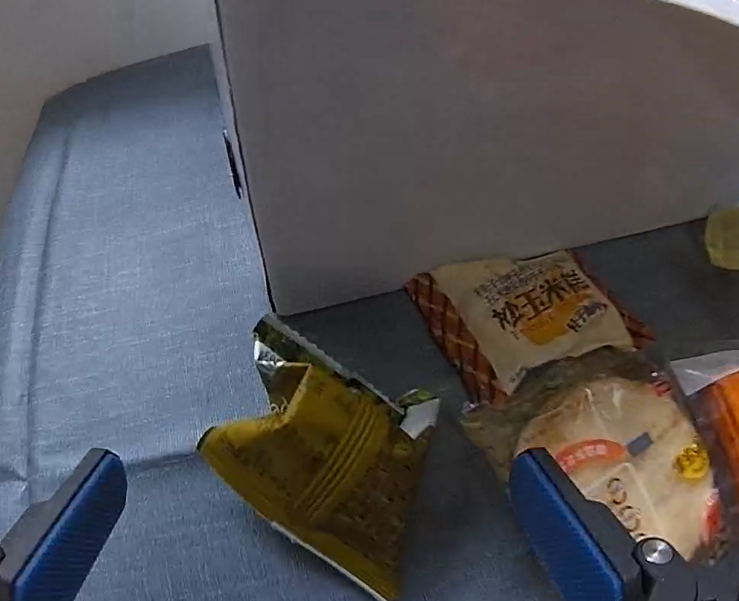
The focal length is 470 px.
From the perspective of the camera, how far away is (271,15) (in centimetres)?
8.1

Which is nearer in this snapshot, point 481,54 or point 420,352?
point 481,54

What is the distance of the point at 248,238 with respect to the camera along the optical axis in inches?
7.51

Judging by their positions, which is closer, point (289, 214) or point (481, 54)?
point (481, 54)

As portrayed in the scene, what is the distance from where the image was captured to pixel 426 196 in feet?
0.461

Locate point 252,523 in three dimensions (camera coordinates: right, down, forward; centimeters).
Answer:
(-3.4, 6.7, 12.7)

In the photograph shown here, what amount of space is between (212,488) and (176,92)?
0.821ft

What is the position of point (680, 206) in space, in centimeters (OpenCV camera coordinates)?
(16.2, -4.9, 19.9)

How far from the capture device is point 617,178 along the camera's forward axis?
0.163m

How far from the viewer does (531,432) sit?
0.133 metres

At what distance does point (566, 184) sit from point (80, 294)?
19.8 centimetres

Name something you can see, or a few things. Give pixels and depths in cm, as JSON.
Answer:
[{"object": "round flatbread pack", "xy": [619, 452], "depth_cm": 12.4}, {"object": "corn snack bag", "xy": [534, 314], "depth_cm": 15.3}, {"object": "white box", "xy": [481, 116], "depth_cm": 12.0}, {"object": "blue cloth", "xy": [117, 262], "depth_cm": 18.1}, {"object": "crumpled olive bag", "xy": [321, 489], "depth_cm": 11.0}]

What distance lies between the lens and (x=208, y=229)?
0.634ft

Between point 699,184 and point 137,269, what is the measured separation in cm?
26.9

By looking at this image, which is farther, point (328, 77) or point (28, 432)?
point (28, 432)

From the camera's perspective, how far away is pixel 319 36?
0.291 ft

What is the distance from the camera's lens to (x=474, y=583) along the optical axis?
119 mm

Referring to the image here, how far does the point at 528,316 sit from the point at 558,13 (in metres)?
0.097
